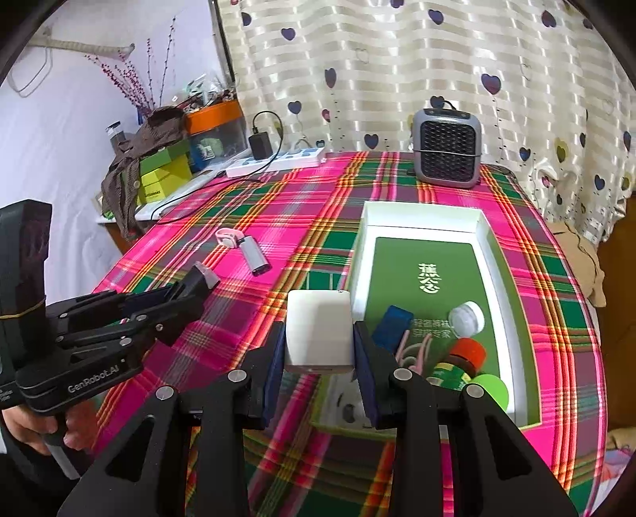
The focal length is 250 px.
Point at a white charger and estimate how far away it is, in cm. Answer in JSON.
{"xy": [318, 325], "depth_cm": 11.3}
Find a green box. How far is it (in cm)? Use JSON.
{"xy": [173, 151], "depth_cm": 56.3}
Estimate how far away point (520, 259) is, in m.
0.21
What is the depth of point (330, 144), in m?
0.74
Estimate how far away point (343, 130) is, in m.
0.64
